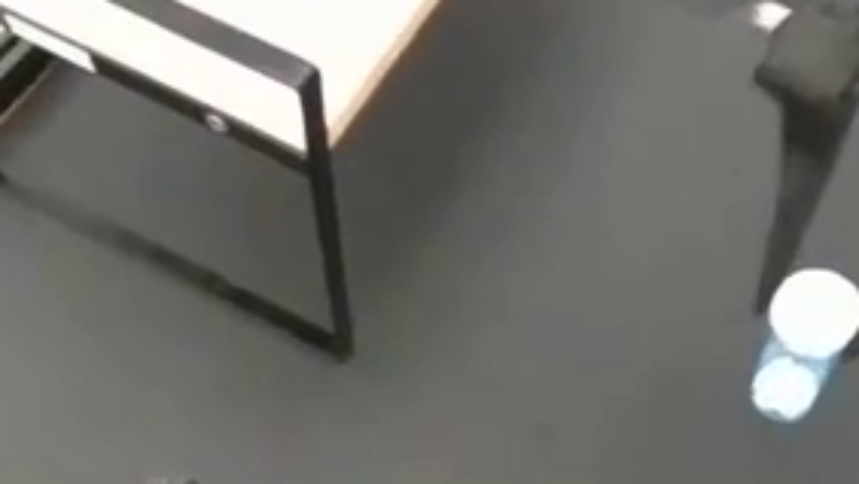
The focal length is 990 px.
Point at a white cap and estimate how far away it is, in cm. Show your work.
Position in the image: (820, 296)
Endpoints: (785, 280), (847, 343)
Size in the image = √((847 − 785)² + (343 − 280)²) = 88 px
Physical size ≈ 2.6 cm
Distance = focal length × physical size ÷ size in the image = 990 × 2.6 ÷ 88 = 29.2 cm
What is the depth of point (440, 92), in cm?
50.3
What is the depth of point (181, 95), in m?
0.316
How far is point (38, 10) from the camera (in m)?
0.326
